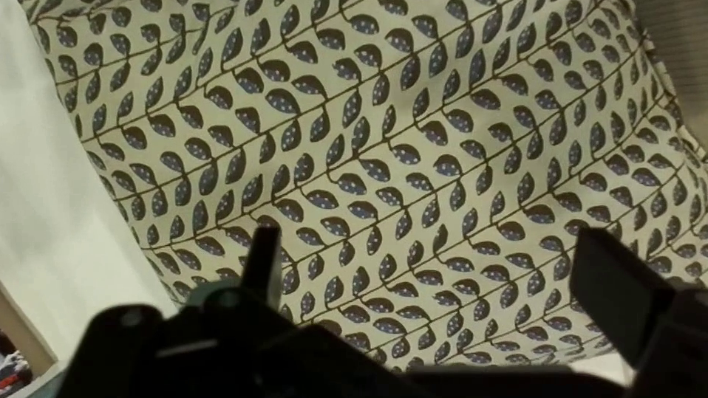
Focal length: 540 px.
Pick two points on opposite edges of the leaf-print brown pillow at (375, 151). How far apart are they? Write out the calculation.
Real size ≈ 41.5 cm
Opposite edges: (118, 210), (672, 85)
Apparent size = √((672 − 118)² + (210 − 85)²) = 568 px
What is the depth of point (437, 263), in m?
0.368
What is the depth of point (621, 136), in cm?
37.3
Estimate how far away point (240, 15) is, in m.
0.335
